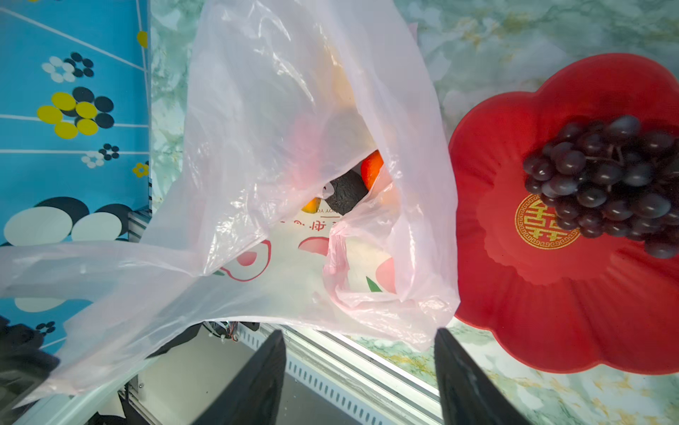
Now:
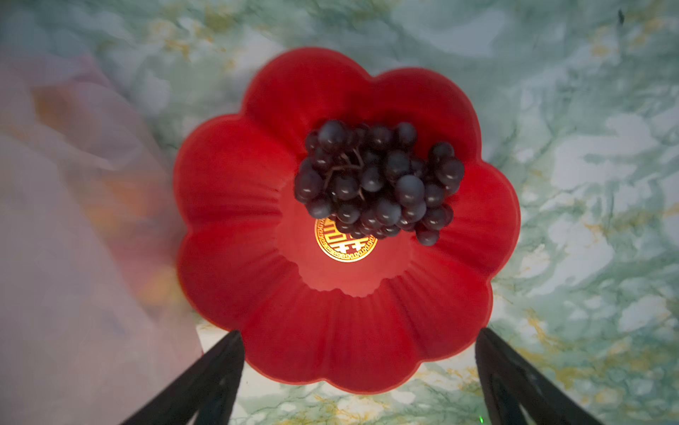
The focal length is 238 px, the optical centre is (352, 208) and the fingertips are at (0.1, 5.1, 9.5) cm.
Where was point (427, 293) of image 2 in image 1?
[617, 306]
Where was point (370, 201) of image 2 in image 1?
[620, 194]
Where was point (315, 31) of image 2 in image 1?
[601, 43]
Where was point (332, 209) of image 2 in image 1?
[578, 190]
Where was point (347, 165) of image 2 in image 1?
[607, 158]
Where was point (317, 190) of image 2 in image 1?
[578, 168]
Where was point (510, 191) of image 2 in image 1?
out of view
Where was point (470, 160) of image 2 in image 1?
out of view
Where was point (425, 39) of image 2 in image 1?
out of view
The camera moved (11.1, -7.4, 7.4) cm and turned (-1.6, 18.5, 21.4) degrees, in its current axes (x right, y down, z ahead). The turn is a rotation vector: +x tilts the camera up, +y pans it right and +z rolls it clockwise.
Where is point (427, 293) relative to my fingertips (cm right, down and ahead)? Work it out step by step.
In image 1: (617, 306)
Lens distortion: small
Without the rotation = (617, 306) rotated by (1.6, -18.5, -21.4) degrees = (498, 210)
Disparity in y = 210 - 293 = -83 px
Pixels from centre = 210 - 208 = 2 px
Depth = (focal length · move down - pixels from centre · move ahead) / disparity = (238 · (-7.4) - 2 · 7.4) / (-83) = (-1761.2 - 14.8) / (-83) = -1776 / (-83) = 21.4 cm
Right of the camera ≈ 6.8 cm
Down from the camera ≈ 7.1 cm
Offset = (right, down, depth) - fingertips = (6.8, 7.1, 21.4) - (0.1, 5.1, 9.5) = (6.7, 2.0, 11.9) cm
If I closed now, would that point be between the fingertips? no
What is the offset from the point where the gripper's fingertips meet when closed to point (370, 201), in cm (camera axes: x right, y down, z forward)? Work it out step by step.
In image 1: (620, 194)
Lens distortion: small
Without the rotation = (620, 194) rotated by (1.6, -18.5, -21.4) degrees = (473, 128)
Disparity in x = 473 - 370 = 103 px
Pixels from centre = 473 - 352 = 121 px
Depth = (focal length · move right - pixels from centre · move ahead) / disparity = (238 · 11.1 - 121 · 7.4) / 103 = (2641.8 - 895.4) / 103 = 1746.4 / 103 = 17.0 cm
Right of the camera = (x - centre x) · depth / focal length = (370 - 352) · 17.0 / 238 = 1.3 cm
Down from the camera = (y - centre y) · depth / focal length = (201 - 208) · 17.0 / 238 = -0.5 cm
Offset = (right, down, depth) - fingertips = (1.3, -0.5, 17.0) - (0.1, 5.1, 9.5) = (1.2, -5.6, 7.5) cm
If I closed now, would that point be between the fingertips? no
